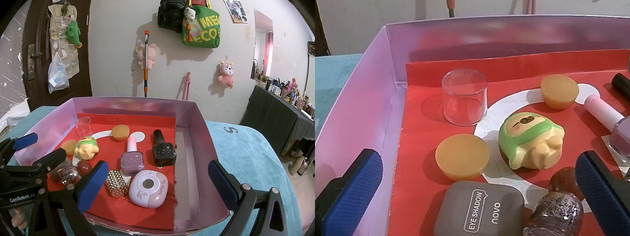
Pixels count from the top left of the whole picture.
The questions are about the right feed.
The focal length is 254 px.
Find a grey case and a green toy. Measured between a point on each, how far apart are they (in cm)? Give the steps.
Grey case: at (479, 225), depth ≈ 12.1 cm
Green toy: at (531, 141), depth ≈ 15.8 cm
Offset across the image ≈ 5.1 cm
Depth offset = 15.8 − 12.1 = 3.7 cm
Straight-line distance = √(offset across the image² + depth offset²) = √(5.1² + 3.7²) = 6.3 cm
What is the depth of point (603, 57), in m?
0.263
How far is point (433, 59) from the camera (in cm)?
25.3
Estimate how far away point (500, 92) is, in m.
0.249
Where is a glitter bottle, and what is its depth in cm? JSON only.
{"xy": [555, 225], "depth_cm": 11.2}
